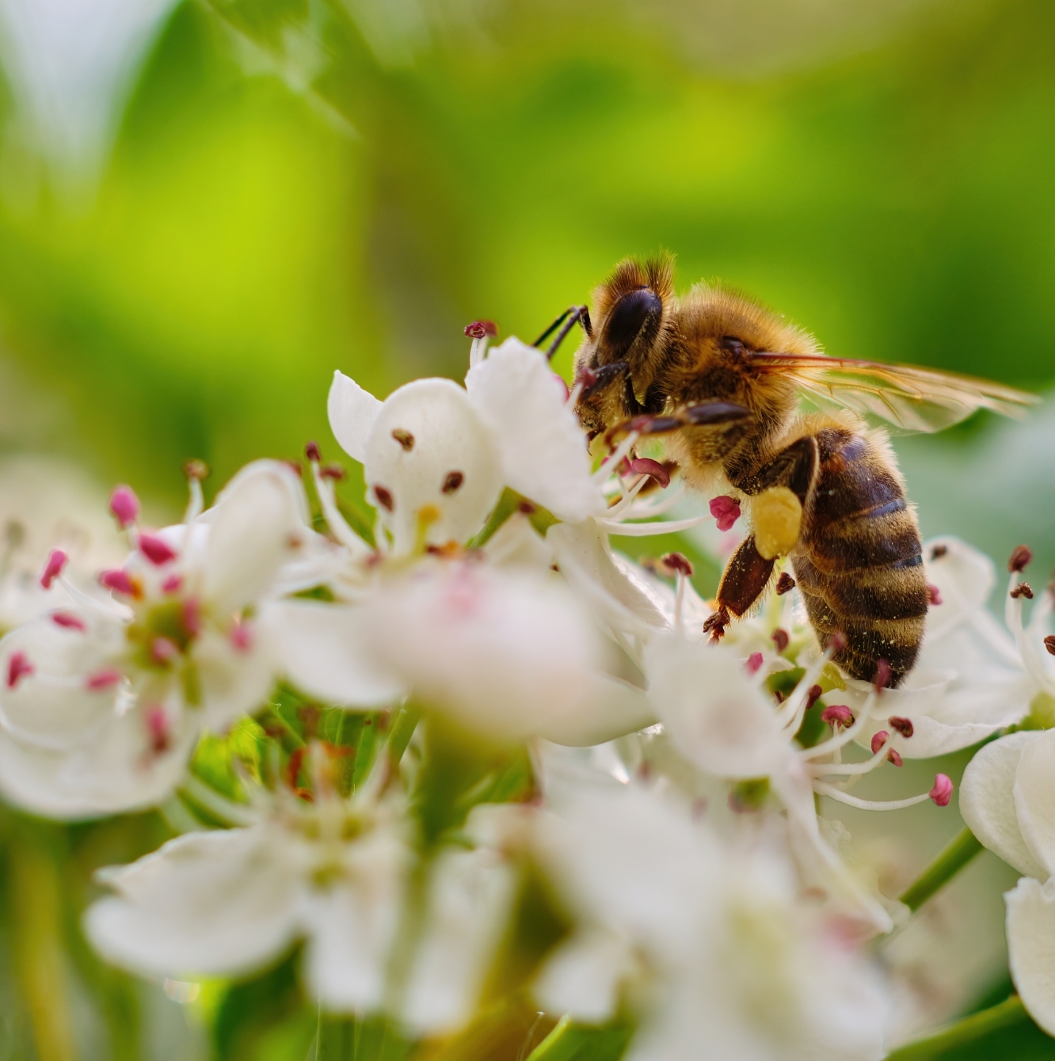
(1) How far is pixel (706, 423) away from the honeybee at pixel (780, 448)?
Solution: Approximately 0.4 centimeters
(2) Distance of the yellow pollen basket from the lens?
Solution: Approximately 6.5 centimeters
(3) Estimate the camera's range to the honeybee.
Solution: Approximately 6.8 centimeters
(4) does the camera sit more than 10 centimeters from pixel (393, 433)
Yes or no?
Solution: No
